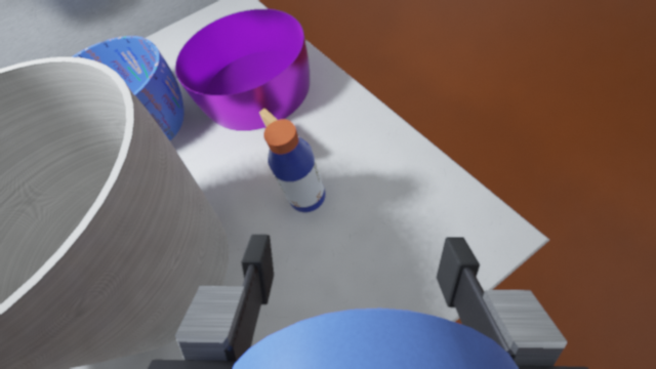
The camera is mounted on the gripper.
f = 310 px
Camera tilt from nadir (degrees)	32°
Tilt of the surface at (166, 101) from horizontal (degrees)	83°
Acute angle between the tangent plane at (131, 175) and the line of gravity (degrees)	3°
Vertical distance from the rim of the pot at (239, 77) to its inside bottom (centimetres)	6.9 centimetres
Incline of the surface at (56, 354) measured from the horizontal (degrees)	83°
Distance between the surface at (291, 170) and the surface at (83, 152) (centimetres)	22.1 centimetres
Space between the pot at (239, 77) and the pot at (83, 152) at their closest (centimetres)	10.2 centimetres
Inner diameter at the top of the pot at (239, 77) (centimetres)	18.3 centimetres
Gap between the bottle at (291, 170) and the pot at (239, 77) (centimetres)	10.3 centimetres
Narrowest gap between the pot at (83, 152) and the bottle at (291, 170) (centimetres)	6.9 centimetres
